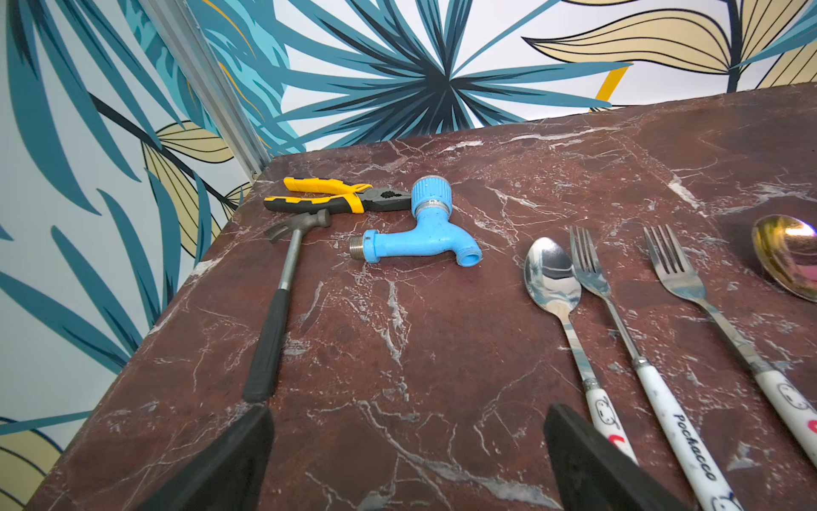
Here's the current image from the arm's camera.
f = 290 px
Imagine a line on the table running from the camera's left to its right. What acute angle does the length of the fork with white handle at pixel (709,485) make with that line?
89°
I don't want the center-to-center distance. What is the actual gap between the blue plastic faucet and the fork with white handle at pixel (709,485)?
6.7 cm
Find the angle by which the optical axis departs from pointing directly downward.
44°
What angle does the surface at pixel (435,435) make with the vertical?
90°
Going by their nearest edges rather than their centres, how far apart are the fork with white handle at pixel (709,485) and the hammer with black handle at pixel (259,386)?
21.2 cm
